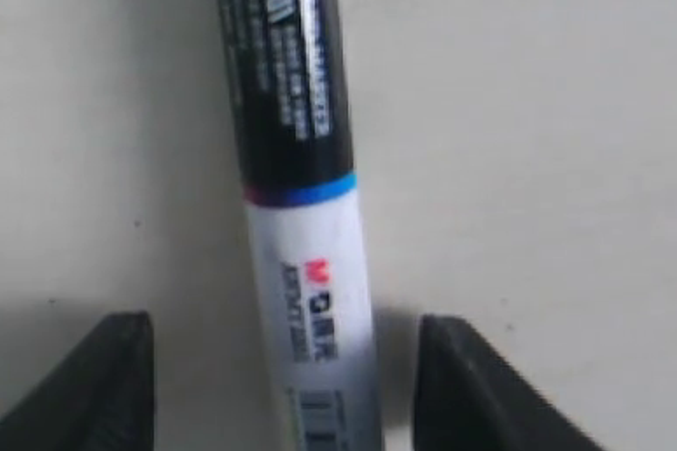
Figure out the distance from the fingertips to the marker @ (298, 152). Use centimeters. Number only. 3.8
